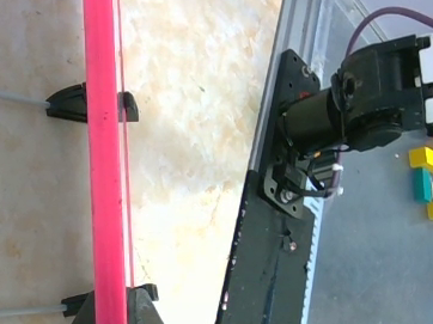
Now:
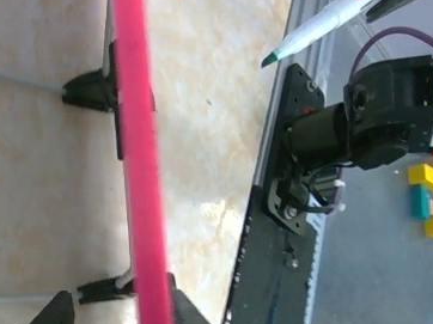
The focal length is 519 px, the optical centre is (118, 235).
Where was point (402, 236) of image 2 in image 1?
[404, 219]
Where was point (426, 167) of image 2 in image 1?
[427, 151]
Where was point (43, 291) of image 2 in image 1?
[42, 279]
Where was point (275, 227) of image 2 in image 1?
[272, 211]
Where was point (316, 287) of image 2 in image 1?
[315, 270]
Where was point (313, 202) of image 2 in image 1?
[310, 186]
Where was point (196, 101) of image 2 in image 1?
[189, 87]
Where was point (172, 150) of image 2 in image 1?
[166, 136]
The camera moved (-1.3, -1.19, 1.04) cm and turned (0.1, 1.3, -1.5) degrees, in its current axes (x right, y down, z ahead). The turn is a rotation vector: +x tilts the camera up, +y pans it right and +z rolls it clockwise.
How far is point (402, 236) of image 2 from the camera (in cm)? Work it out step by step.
Same point in image 1: (404, 219)
Lens distortion: small
Corrected for the turn = (404, 219) rotated by (-0.1, -1.3, 1.5) degrees = (389, 227)
Parallax in x = 389 − 402 = -13 px
Pixels from centre = 389 − 118 = 271 px
Depth = (focal length × move right − pixels from centre × move ahead) / parallax = (519 × (-1.3) − 271 × 1.04) / (-13) = (-674.7 − 281.84) / (-13) = -956.54 / (-13) = 73.6 cm
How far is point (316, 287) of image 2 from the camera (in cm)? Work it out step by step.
Same point in image 1: (315, 270)
Lens distortion: small
Corrected for the turn = (315, 270) rotated by (-0.1, -1.3, 1.5) degrees = (301, 276)
Parallax in x = 301 − 316 = -15 px
Pixels from centre = 301 − 118 = 183 px
Depth = (focal length × move right − pixels from centre × move ahead) / parallax = (519 × (-1.3) − 183 × 1.04) / (-15) = (-674.7 − 190.32) / (-15) = -865.02 / (-15) = 57.7 cm
